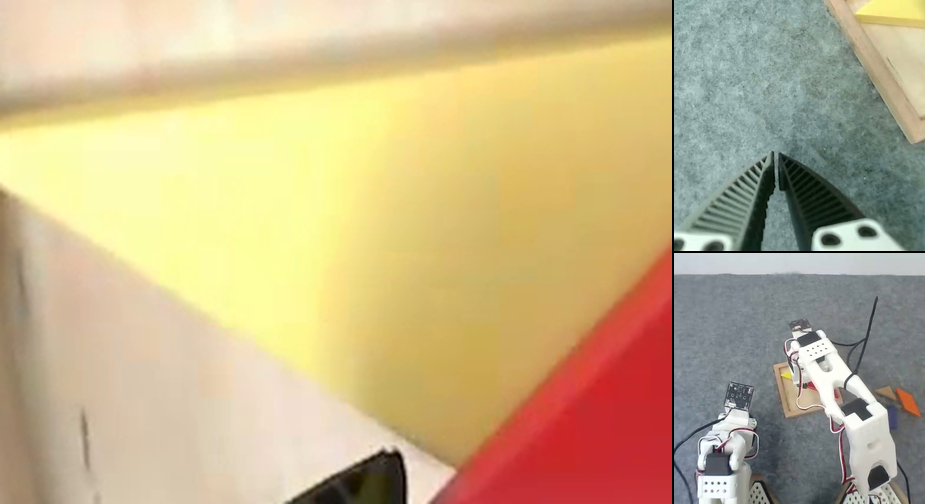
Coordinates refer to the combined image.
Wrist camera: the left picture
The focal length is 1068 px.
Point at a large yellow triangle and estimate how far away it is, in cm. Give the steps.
Location: (394, 229)
Endpoints: (444, 55), (495, 426)
Size in the image = √((495 − 444)² + (426 − 55)²) = 374 px
Physical size ≈ 4.1 cm
Depth = focal length × physical size / size in the image = 1068 × 4.1 / 374 = 11.7 cm
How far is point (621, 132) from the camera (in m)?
0.105
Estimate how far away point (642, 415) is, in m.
0.111
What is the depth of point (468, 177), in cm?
10.8
